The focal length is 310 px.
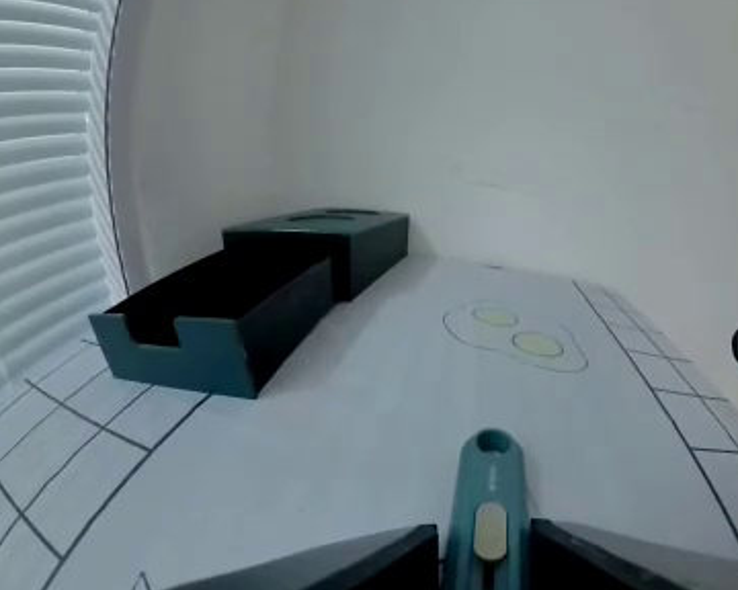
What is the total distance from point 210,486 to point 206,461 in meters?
0.016

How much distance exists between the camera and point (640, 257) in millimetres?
386

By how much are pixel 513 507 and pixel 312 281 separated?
214 millimetres

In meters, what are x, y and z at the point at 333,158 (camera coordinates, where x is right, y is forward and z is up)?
(-0.063, 0.518, 0.217)

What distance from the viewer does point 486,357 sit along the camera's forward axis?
0.699 feet

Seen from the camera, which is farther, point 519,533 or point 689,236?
point 689,236

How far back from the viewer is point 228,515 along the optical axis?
10.7cm

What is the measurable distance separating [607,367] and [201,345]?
0.927 feet

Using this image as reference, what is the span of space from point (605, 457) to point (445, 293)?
0.250 m

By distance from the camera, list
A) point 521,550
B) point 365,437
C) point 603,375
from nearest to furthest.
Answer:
point 521,550 → point 365,437 → point 603,375

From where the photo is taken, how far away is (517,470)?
0.096 m

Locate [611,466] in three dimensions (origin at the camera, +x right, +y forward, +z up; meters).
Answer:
(0.118, 0.105, -0.082)

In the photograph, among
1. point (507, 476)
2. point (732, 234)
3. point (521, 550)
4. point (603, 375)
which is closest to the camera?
point (521, 550)

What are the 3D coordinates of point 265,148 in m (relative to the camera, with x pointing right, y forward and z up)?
(-0.172, 0.520, 0.236)

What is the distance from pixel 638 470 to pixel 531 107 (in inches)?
19.30

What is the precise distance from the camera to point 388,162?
494 millimetres

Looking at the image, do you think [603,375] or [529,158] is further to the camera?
[529,158]

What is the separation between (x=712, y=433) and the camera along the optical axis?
106mm

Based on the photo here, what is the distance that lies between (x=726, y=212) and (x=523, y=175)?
36.6cm

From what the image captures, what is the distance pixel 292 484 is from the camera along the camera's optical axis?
12.1 cm

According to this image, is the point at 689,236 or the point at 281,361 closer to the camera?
the point at 281,361

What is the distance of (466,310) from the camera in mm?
297

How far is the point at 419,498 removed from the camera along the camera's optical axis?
10.8 cm
